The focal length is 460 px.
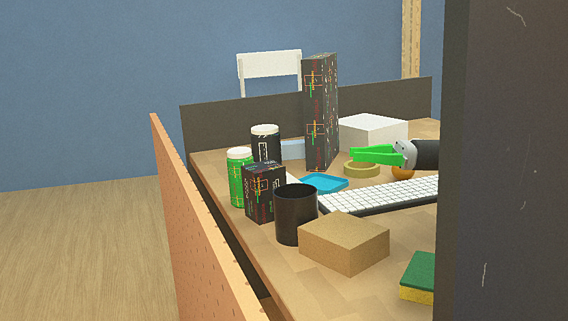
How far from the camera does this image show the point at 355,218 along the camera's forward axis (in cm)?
86.8

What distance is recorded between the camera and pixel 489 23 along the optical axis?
0.248 m

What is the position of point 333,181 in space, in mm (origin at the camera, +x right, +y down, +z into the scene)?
(129, 55, 1214)

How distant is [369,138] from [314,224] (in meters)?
0.585

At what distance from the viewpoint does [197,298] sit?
0.904 m

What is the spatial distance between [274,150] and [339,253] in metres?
0.600

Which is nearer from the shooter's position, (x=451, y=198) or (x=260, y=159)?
(x=451, y=198)

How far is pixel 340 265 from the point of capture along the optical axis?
0.781 m

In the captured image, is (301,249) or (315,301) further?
(301,249)

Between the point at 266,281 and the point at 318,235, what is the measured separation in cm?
11.8

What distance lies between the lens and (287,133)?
1.679 m

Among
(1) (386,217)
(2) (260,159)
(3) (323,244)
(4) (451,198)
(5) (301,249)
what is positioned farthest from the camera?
(2) (260,159)

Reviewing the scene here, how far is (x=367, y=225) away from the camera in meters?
0.835

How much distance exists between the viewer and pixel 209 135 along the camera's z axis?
5.195 feet

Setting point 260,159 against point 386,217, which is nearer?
point 386,217

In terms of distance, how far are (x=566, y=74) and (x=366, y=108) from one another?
150.2cm

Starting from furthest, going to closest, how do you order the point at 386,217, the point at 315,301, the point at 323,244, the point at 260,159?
the point at 260,159 → the point at 386,217 → the point at 323,244 → the point at 315,301

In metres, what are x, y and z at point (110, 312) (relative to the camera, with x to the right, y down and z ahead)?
(-0.672, 0.590, 1.802)

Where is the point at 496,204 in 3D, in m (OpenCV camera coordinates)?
(0.131, 0.027, 0.284)

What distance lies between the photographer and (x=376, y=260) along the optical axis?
2.661 ft

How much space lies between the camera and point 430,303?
68.4cm

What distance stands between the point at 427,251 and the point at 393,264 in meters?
0.082

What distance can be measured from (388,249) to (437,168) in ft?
0.633
